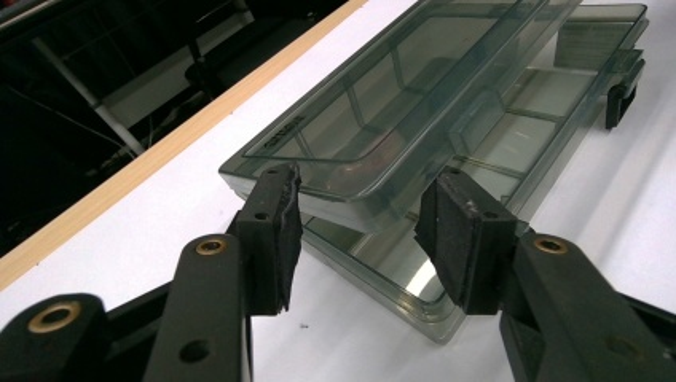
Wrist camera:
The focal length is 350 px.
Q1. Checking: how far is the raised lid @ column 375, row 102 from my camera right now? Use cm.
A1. 24.9 centimeters

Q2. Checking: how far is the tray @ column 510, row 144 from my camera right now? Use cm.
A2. 19.4 centimeters

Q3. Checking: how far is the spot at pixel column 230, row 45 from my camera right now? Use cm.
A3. 111.7 centimeters

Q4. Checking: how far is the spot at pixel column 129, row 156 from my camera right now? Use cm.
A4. 167.8 centimeters

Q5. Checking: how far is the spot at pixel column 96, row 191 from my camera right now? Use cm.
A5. 36.0 centimeters

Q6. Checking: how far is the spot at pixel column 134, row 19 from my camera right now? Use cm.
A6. 143.7 centimeters

